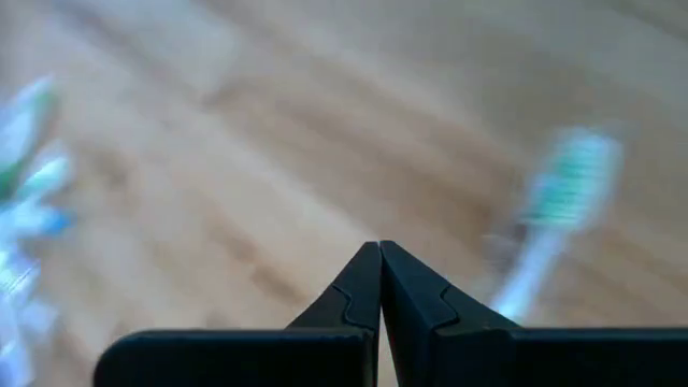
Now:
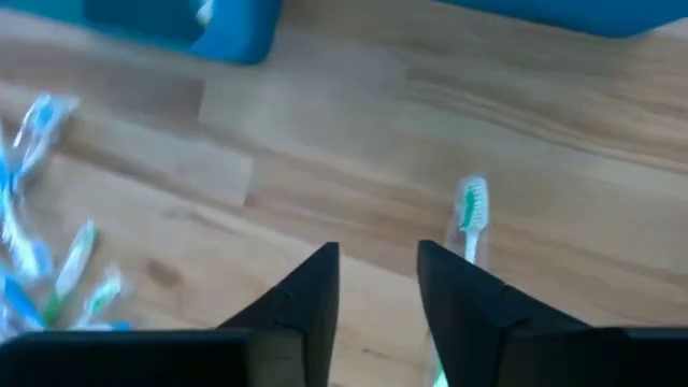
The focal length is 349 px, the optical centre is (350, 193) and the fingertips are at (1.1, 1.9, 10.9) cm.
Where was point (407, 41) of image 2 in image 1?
out of view
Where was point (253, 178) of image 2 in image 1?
[234, 65]
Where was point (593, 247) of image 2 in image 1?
out of view
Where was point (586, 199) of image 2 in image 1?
out of view
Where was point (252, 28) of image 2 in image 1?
out of view
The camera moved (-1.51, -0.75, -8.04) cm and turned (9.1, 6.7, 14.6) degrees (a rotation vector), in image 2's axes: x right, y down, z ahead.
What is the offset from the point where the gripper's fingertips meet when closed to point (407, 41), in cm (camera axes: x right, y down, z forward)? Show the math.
Same point in image 1: out of view, so can't triangulate
Depth by eye ≈ 20.2 cm
Right of the camera = (x - centre x) · depth / focal length = (407 - 350) · 20.2 / 349 = 3.3 cm
Down from the camera = (y - centre y) · depth / focal length = (41 - 193) · 20.2 / 349 = -8.8 cm
Offset = (right, down, depth) - fingertips = (3.3, -8.8, 20.2) - (1.1, 1.9, 10.9) = (2.2, -10.7, 9.3) cm
Is that point where the fingertips would close? no
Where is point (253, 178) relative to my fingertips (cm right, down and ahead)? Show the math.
Same point in image 1: (234, 65)
Lens distortion: small
With the camera's turn undone = (234, 65) rotated by (-9.1, -6.7, -14.6) degrees = (170, 158)
Parallax in x = 170 - 253 = -83 px
Pixels from centre = 170 - 350 = -180 px
Depth = (focal length · move right - pixels from centre · move ahead) / parallax = (349 · (-1.51) - (-180) · (-8.04)) / (-83) = (-526.99 - 1447.2) / (-83) = -1974.19 / (-83) = 23.8 cm
Right of the camera = (x - centre x) · depth / focal length = (253 - 350) · 23.8 / 349 = -6.6 cm
Down from the camera = (y - centre y) · depth / focal length = (178 - 193) · 23.8 / 349 = -1.0 cm
Offset = (right, down, depth) - fingertips = (-6.6, -1.0, 23.8) - (1.1, 1.9, 10.9) = (-7.7, -2.9, 12.9) cm
Is that point where the fingertips would close? no
